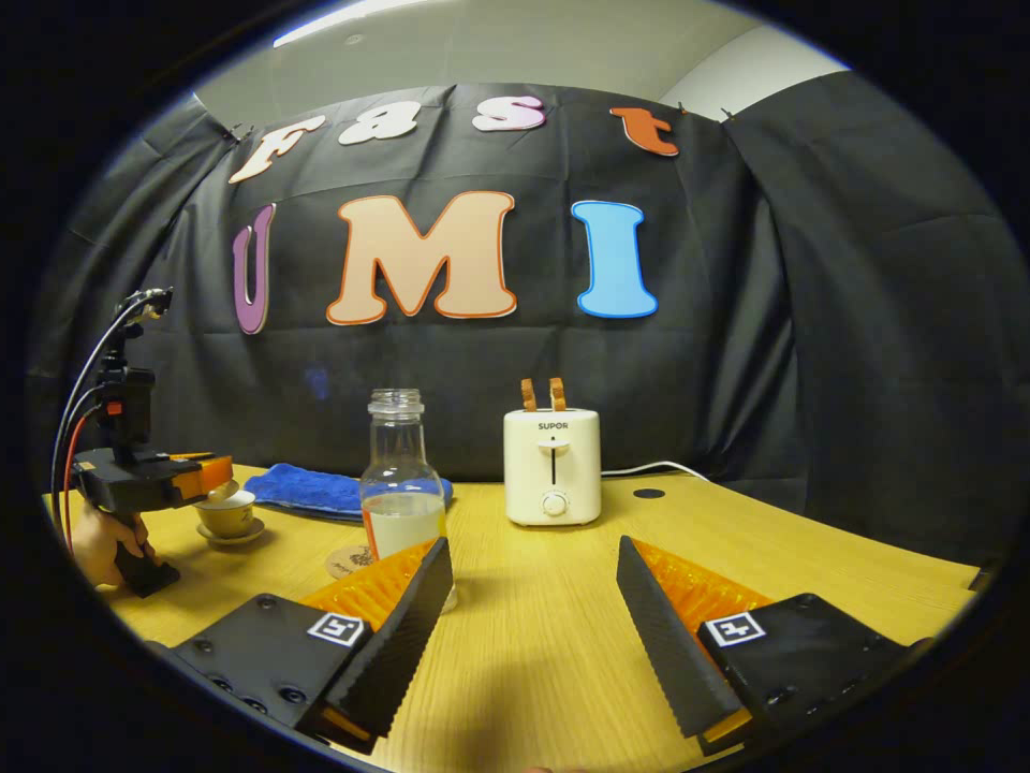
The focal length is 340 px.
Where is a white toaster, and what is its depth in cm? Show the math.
Location: (550, 436)
Endpoints: (504, 468), (600, 465)
Size in pixels = √((600 - 504)² + (468 - 465)²) = 96 px
True size ≈ 12.6 cm
Depth = focal length · true size / size in pixels = 340 · 12.6 / 96 = 44.6 cm
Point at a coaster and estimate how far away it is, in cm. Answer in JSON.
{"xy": [350, 556], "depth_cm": 30.1}
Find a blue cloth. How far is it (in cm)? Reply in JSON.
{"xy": [293, 486], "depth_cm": 40.9}
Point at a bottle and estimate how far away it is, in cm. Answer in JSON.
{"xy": [397, 484], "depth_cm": 21.4}
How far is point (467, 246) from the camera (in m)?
0.616
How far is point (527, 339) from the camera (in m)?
0.651
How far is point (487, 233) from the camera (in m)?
0.621
